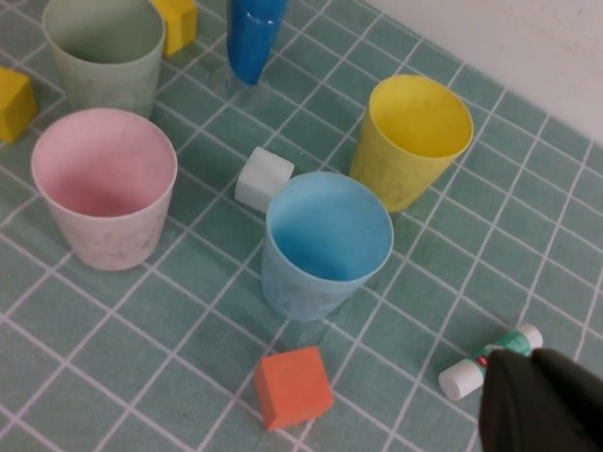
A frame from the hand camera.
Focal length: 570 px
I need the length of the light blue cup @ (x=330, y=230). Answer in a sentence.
The span of the light blue cup @ (x=330, y=230) along its longest direction is 4.3 inches.
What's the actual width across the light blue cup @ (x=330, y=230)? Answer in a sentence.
To grasp the light blue cup @ (x=330, y=230), the gripper must open about 3.0 inches.
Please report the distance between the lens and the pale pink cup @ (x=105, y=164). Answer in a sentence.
The image puts the pale pink cup @ (x=105, y=164) at a depth of 14.8 inches.
